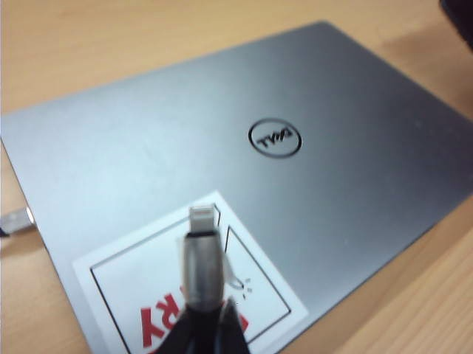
Please say if the silver Dell laptop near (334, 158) is on the left or right of the tool. right
What forward distance along the approach axis separates the fingertips from the silver Dell laptop? 157 millimetres
